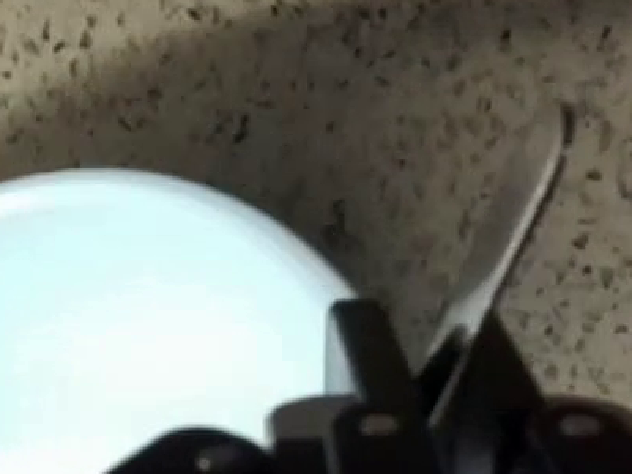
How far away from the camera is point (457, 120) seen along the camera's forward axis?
26.0 centimetres

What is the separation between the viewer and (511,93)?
0.850 ft

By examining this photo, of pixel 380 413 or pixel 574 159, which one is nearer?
pixel 380 413

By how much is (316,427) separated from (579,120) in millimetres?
143

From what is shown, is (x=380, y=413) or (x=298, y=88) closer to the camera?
(x=380, y=413)

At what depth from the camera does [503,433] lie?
0.450 ft

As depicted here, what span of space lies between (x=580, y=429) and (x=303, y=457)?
0.031 meters

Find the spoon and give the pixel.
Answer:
(524, 202)

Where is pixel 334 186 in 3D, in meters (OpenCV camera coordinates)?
(0.004, -0.011, 0.263)

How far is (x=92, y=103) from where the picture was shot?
10.36 inches

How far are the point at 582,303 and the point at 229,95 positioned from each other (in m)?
0.092

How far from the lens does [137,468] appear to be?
0.117 meters

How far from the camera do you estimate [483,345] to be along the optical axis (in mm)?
154

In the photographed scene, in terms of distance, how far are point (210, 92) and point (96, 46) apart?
0.092ft

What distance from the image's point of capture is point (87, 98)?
263 millimetres

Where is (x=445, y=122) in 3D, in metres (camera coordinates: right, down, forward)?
(0.028, -0.025, 0.260)

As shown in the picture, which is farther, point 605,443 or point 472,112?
point 472,112

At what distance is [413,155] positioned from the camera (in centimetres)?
26.1
